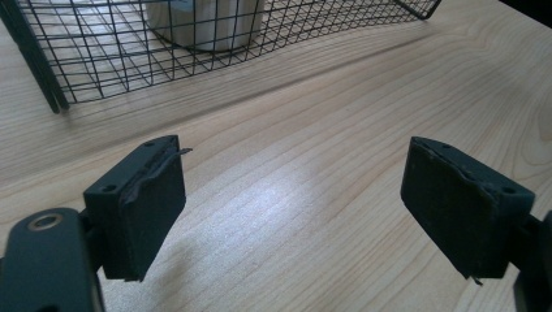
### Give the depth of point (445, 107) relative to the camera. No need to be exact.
0.23 metres

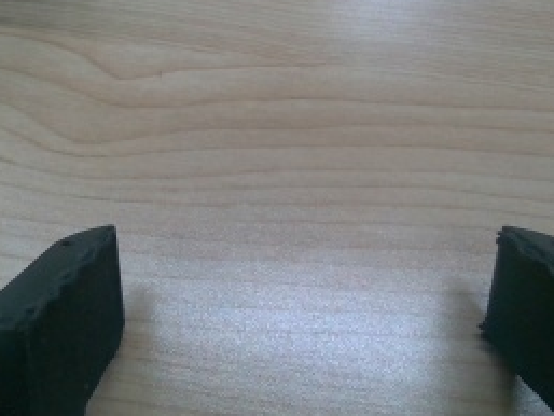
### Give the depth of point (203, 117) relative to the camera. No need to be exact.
0.13 metres

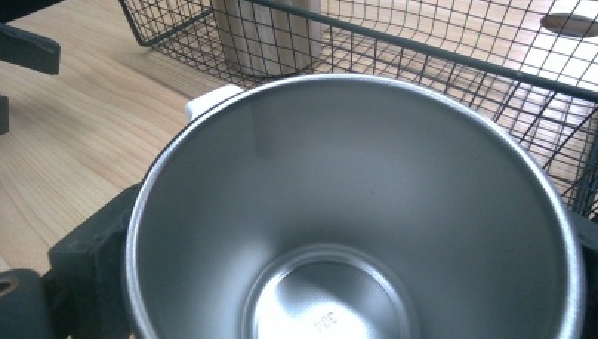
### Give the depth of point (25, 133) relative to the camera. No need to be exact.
0.25 metres

